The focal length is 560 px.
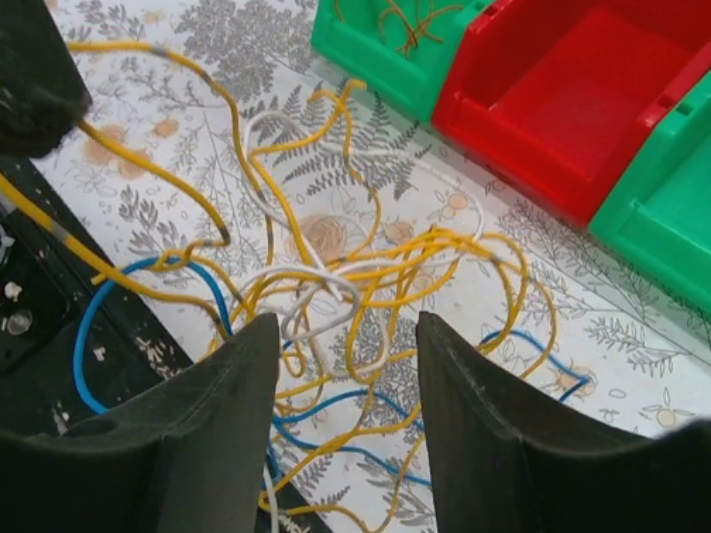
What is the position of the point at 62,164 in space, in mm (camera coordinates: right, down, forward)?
(-245, -86, 457)

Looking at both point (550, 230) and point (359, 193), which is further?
point (359, 193)

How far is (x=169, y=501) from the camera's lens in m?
0.063

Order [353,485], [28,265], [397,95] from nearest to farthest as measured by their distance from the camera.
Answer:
[353,485] → [397,95] → [28,265]

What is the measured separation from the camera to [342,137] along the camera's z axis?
16.04 inches

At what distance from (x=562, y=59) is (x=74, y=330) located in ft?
1.308

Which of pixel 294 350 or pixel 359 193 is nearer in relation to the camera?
pixel 294 350

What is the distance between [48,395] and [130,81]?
273mm

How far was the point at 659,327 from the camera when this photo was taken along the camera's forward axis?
0.310 m

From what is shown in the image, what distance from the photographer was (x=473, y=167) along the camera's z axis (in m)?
0.375

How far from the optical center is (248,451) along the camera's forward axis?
10.8 centimetres

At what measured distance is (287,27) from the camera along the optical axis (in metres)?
0.466

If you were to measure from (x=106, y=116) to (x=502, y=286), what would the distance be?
360 mm

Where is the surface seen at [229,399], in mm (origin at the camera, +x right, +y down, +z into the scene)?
(-21, 22, 91)

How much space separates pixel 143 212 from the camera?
1.373ft

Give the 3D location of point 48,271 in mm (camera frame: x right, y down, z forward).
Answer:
(-231, 4, 412)

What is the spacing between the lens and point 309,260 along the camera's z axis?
36.9cm

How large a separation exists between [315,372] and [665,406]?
0.195 metres

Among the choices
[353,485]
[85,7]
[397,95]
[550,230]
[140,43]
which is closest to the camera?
[353,485]

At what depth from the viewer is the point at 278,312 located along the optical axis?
358 mm

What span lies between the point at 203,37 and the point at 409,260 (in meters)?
0.290

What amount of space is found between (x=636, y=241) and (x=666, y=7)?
7.19 inches
